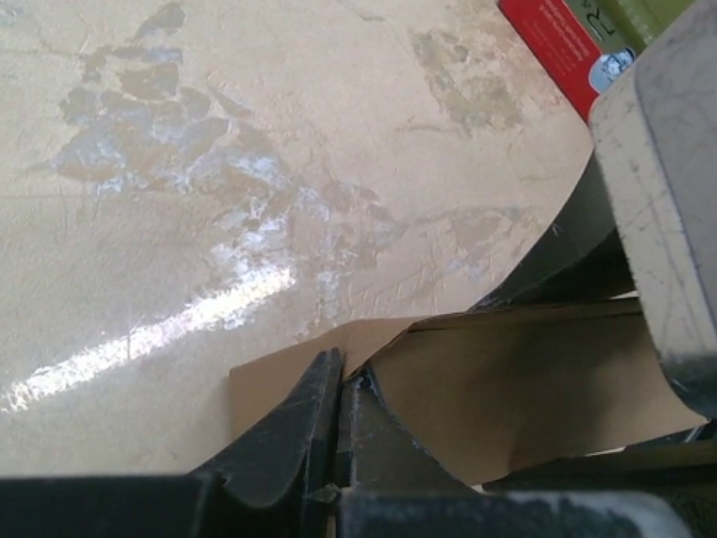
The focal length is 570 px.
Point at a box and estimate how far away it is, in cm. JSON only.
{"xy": [570, 32], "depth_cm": 40.8}
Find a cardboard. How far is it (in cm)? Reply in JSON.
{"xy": [505, 391], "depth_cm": 18.5}
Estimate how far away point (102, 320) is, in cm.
22.6
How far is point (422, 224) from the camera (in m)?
0.32
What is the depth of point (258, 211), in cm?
27.6
